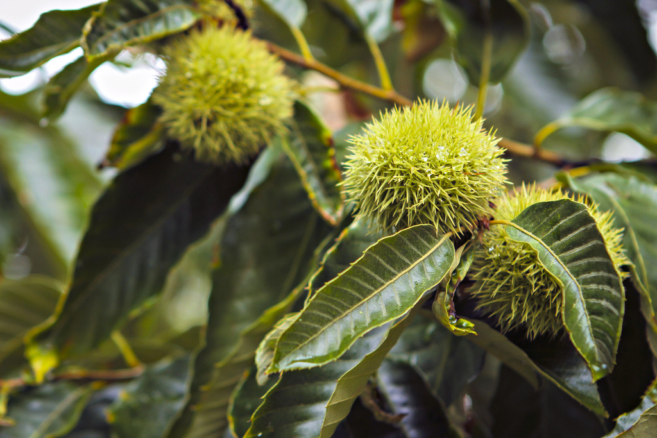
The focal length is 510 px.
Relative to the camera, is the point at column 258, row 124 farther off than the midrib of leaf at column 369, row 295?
Yes.

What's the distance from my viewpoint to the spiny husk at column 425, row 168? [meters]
The spiny husk at column 425, row 168 sits about 0.195 m away.

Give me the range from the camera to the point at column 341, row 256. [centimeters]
Depth: 23.7 cm.

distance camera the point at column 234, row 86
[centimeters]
About 26.3 cm.

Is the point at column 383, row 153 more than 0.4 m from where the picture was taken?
No.

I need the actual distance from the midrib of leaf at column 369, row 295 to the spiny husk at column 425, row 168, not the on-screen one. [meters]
Roughly 0.052 m.

